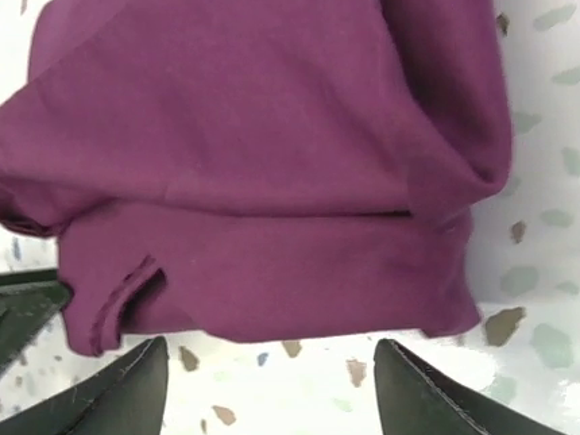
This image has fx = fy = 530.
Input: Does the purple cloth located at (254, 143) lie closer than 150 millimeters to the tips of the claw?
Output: yep
